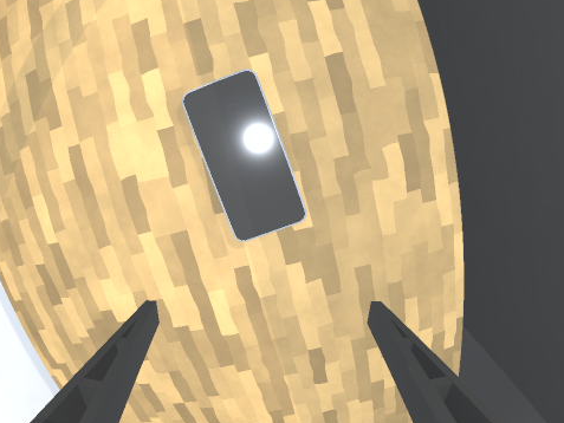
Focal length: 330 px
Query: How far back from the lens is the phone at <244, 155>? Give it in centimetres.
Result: 30.8
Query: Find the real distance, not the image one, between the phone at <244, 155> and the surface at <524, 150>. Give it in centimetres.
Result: 55.9
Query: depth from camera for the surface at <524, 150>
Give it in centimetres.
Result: 52.3
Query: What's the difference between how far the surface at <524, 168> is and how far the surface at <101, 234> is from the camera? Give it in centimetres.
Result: 21.0
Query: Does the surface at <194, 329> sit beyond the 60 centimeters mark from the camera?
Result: No.
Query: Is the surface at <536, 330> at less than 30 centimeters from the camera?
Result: No.
